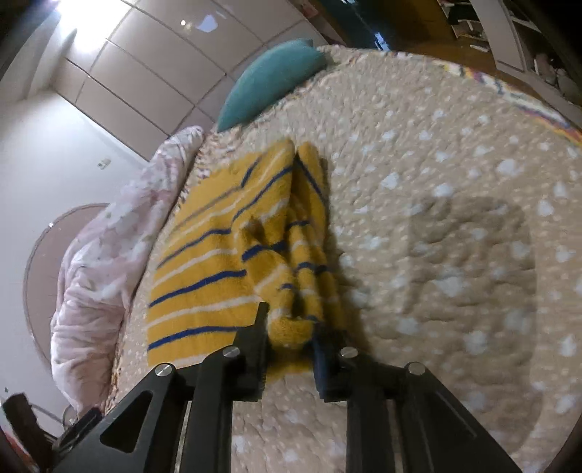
closer one (pixel [114, 278], pixel [345, 386]):
pixel [345, 386]
pixel [470, 290] depth (centimeters):
8.7
more distant of pixel [319, 82] / pixel [301, 232]:
pixel [319, 82]
